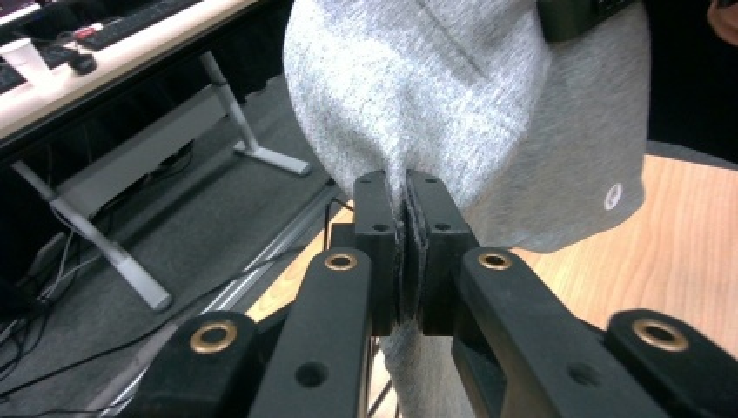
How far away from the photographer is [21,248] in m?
1.540

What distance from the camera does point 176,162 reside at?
1.995 meters

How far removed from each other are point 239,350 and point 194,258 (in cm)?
157.1

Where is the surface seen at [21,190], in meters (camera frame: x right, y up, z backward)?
(-1.405, 0.075, -1.516)

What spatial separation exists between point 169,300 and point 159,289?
5.8 cm

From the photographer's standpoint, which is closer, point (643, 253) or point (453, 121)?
point (453, 121)

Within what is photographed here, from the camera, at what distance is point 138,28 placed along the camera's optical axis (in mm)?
1126

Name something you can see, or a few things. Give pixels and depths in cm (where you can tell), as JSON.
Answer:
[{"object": "hat", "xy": [462, 105], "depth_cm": 13.8}, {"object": "small round white tag", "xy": [615, 195]}]

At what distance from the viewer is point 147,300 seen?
1.320 meters

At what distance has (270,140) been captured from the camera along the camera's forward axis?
6.530 ft

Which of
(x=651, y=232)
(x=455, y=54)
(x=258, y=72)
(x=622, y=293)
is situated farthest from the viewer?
(x=258, y=72)

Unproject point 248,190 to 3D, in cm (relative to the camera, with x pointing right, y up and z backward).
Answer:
(-54.9, 8.4, -171.3)

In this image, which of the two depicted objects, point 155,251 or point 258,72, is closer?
point 155,251

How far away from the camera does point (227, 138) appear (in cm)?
207.5

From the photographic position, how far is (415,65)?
0.135 meters

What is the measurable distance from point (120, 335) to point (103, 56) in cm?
89.4

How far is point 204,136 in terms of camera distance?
214.5 cm

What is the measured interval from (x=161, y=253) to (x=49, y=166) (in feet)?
1.673
